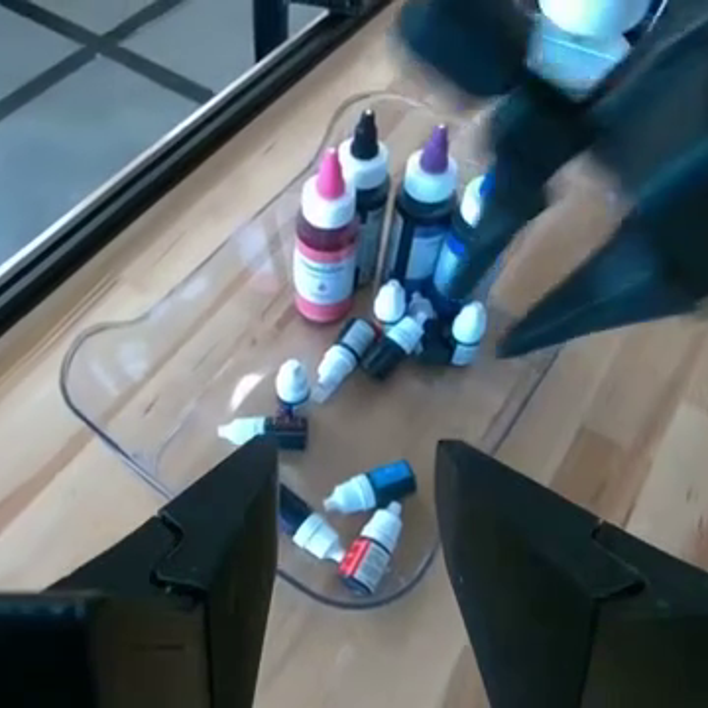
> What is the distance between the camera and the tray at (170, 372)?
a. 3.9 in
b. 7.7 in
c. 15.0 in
c
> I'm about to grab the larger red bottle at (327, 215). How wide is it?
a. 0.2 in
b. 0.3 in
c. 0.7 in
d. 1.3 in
d
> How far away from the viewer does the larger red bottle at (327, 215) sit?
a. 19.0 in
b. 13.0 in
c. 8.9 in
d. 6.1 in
b
